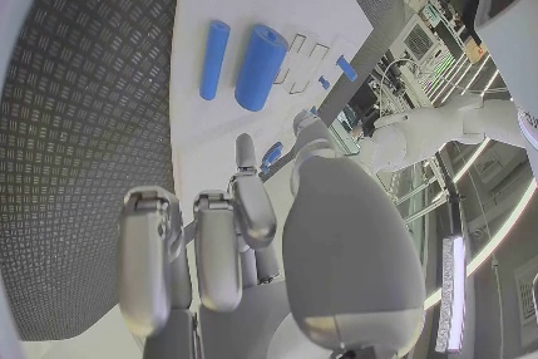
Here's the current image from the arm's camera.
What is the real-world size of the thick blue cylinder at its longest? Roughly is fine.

6 cm.

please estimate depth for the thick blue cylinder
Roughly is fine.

13 cm.

